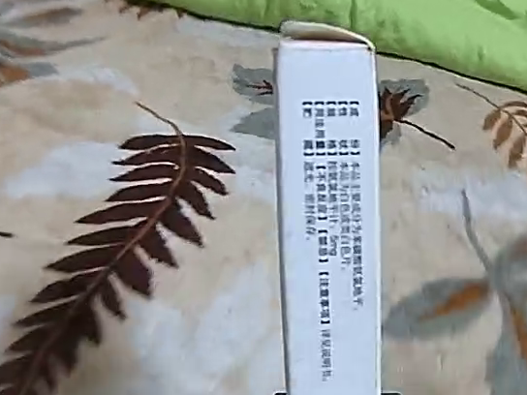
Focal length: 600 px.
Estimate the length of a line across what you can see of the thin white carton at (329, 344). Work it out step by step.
Physical span ≈ 1.4 cm
Edge pixels: (284, 345), (379, 343)
Span in the image = sqrt((379 - 284)^2 + (345 - 343)^2) = 95 px
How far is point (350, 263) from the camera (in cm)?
8.2
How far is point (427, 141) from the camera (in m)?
0.399
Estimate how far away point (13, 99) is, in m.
0.289
